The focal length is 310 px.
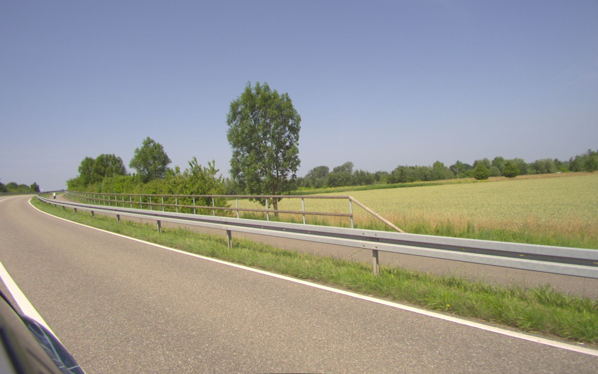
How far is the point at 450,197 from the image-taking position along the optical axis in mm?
30094

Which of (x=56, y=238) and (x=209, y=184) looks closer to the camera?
(x=56, y=238)

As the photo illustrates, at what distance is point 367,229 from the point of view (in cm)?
931

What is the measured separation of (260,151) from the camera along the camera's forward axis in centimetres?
1424

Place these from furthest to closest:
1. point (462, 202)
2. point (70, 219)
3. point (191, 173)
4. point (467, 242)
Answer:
1. point (462, 202)
2. point (191, 173)
3. point (70, 219)
4. point (467, 242)

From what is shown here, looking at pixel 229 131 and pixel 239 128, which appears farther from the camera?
pixel 229 131

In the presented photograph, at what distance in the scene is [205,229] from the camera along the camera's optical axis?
39.1 ft

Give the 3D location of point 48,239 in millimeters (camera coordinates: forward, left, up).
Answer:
(9178, 7269, -1545)

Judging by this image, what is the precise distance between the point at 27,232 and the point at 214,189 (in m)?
8.83

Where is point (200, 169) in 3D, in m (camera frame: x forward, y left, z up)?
(18.93, 5.71, 1.00)

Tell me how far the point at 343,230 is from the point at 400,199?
22474mm

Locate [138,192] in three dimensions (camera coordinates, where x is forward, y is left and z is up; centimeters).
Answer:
(2551, 1278, -50)

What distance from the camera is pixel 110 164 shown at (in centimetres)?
3686

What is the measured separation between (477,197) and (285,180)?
848 inches

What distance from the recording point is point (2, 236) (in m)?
10.0

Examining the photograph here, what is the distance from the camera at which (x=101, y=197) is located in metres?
32.8

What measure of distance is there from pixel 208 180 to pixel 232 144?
18.3 ft

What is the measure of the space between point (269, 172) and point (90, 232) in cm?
719

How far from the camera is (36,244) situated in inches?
326

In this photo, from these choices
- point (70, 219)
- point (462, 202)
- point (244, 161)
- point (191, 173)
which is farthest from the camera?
point (462, 202)

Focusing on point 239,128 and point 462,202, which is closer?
point 239,128

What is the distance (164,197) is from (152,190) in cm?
100

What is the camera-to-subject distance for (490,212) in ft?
60.2
